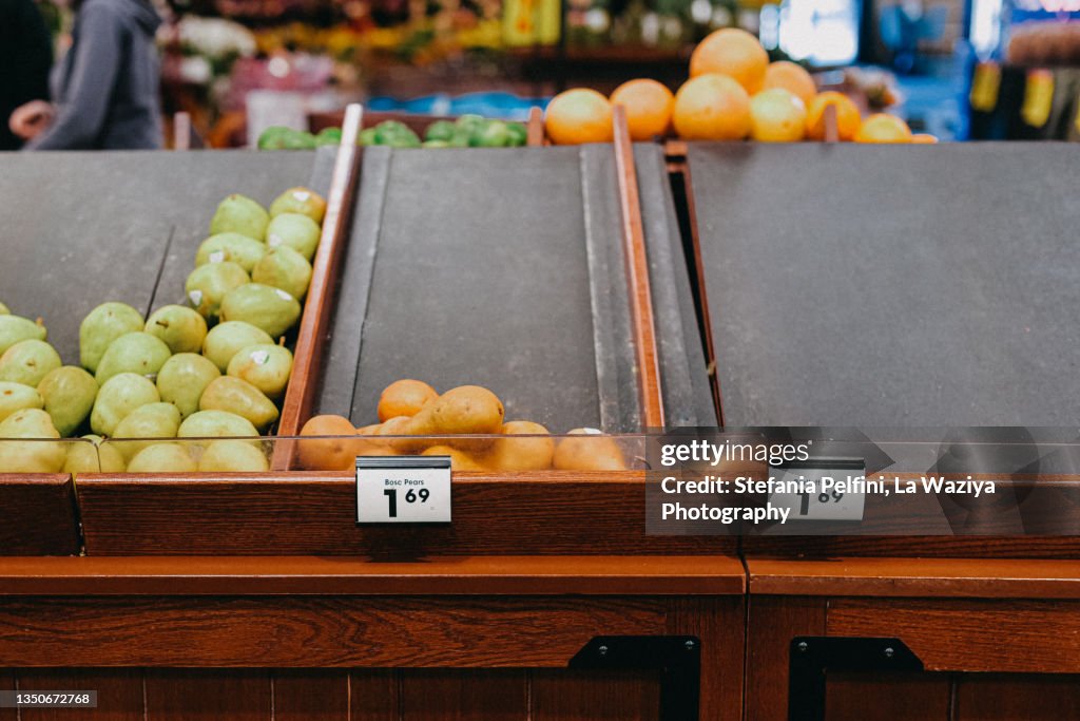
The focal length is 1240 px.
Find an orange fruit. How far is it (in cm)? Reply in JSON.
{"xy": [712, 109], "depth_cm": 148.7}
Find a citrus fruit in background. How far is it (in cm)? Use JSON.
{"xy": [731, 57], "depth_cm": 162.4}
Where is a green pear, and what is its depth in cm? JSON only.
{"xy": [262, 308], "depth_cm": 124.0}
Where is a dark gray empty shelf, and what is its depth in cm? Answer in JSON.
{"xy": [487, 285], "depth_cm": 134.1}
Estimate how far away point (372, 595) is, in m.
0.932
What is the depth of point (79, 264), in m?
1.378
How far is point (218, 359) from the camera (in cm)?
121.3
